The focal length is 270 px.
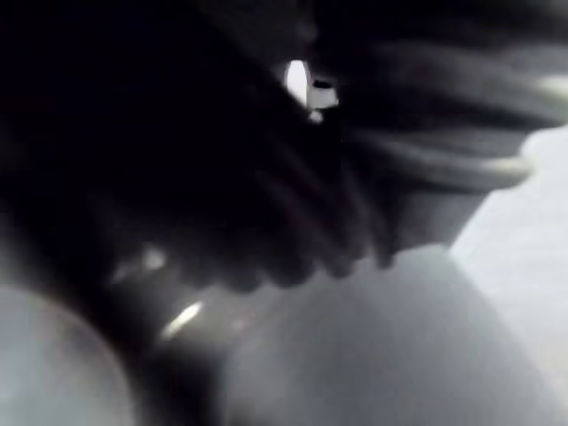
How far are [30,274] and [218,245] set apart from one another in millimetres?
54

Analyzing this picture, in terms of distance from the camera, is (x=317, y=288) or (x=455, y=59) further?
(x=317, y=288)

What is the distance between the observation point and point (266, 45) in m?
0.08

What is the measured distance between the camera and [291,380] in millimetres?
93

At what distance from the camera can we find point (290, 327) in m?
0.10

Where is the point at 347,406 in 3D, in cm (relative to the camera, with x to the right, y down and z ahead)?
(1.9, 6.4, 9.2)

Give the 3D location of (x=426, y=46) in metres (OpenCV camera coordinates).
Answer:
(0.040, -0.052, 0.080)

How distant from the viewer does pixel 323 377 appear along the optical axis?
95 mm

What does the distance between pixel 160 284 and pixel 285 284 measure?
0.04 m

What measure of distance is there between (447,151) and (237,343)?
10.0 centimetres

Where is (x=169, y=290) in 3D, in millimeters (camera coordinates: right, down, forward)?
(-32, 19, 71)

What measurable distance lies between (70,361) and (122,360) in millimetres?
15

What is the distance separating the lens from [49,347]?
0.08 meters

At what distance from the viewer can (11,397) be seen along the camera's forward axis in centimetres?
7.4

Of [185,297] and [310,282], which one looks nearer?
[185,297]

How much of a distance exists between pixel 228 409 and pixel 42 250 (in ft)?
0.23

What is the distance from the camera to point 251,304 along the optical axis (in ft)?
0.32

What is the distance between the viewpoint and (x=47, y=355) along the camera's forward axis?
7.9 centimetres

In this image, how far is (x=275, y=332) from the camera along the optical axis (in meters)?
0.10

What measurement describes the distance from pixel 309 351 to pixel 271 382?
0.054ft
